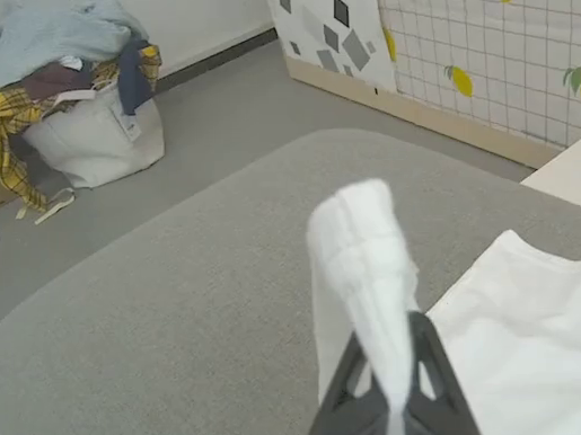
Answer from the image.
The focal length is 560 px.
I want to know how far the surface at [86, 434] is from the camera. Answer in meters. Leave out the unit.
0.44
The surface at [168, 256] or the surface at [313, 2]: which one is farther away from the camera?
surface at [313, 2]
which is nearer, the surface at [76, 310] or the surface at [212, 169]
surface at [76, 310]
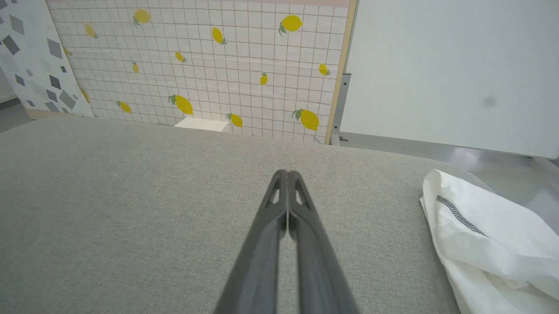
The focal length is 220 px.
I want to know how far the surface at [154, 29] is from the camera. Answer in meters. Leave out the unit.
0.85
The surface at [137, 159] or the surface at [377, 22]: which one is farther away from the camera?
surface at [377, 22]
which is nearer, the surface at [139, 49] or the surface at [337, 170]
surface at [337, 170]
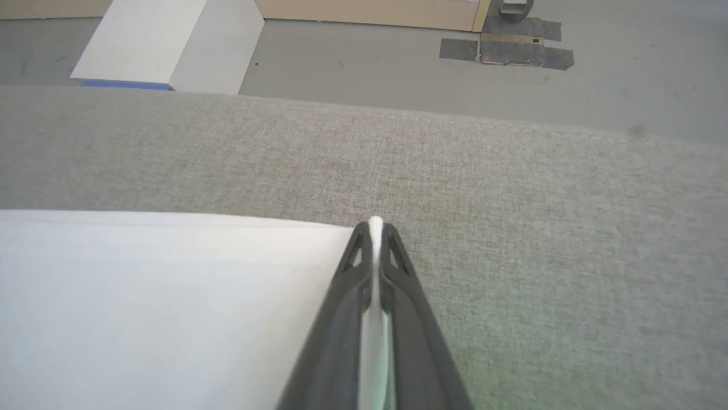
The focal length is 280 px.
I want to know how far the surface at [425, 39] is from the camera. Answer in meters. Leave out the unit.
0.58
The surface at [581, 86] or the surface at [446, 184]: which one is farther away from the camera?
surface at [581, 86]
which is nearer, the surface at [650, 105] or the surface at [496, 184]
surface at [496, 184]
